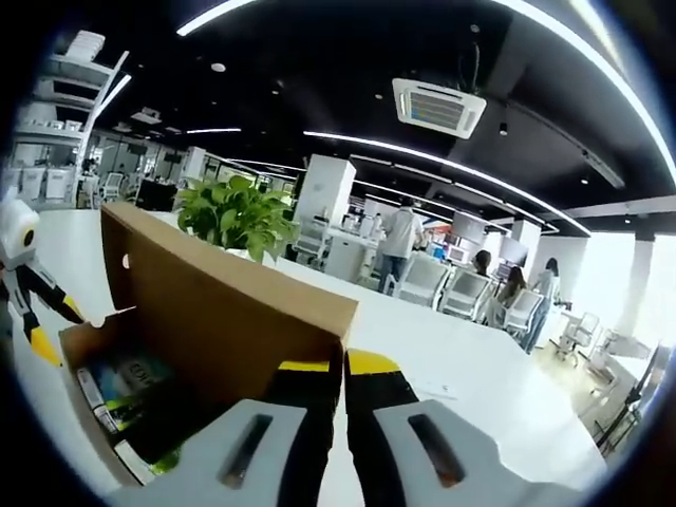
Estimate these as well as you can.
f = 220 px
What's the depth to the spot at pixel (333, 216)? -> Approximately 557.3 cm.
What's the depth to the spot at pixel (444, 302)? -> Approximately 215.6 cm.
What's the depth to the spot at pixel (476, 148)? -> Approximately 274.2 cm.
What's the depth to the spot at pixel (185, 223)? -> Approximately 53.7 cm.
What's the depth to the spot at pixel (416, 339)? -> Approximately 61.3 cm.
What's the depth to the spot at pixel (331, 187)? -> Approximately 555.3 cm.
